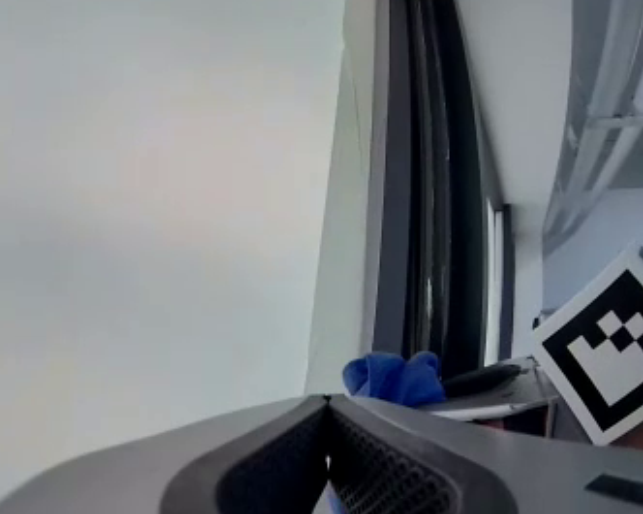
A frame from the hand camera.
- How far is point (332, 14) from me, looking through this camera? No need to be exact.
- ~299 millimeters
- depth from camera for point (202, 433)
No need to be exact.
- ~73 millimeters
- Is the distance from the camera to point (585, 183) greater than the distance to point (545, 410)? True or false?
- true
